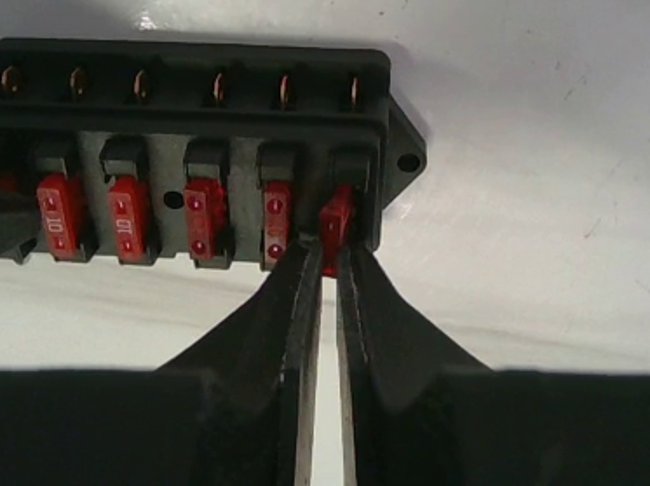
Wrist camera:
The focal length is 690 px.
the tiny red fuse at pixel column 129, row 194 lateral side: left
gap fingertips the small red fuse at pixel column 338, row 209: 0.6 inches
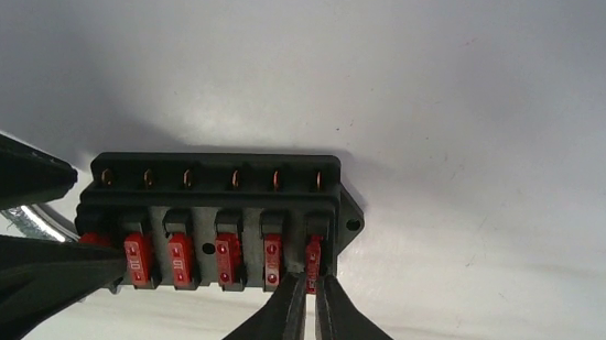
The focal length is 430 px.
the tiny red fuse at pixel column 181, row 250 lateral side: left
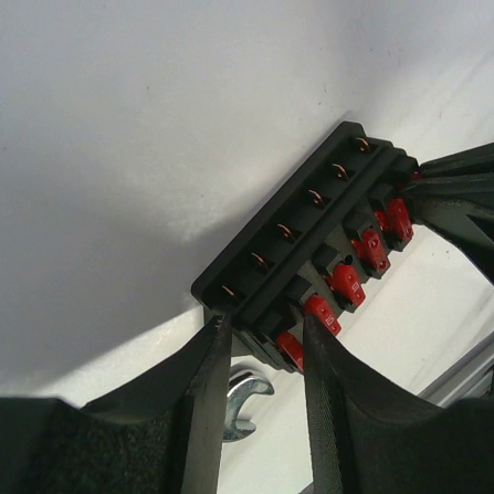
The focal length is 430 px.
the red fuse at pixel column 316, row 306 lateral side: right
